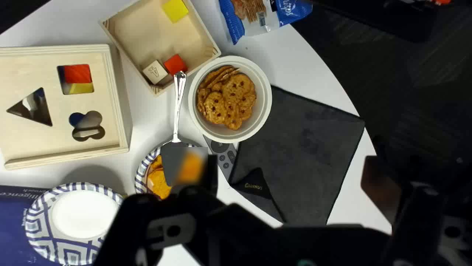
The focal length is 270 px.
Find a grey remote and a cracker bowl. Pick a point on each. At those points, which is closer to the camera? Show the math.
Grey remote: pixel (223, 150), depth ≈ 55.5 cm
Cracker bowl: pixel (218, 133), depth ≈ 50.2 cm
Comparison: 50.2 < 55.5
Closer: cracker bowl
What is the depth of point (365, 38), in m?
1.374
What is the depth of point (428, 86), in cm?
158.5
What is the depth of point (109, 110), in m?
0.376
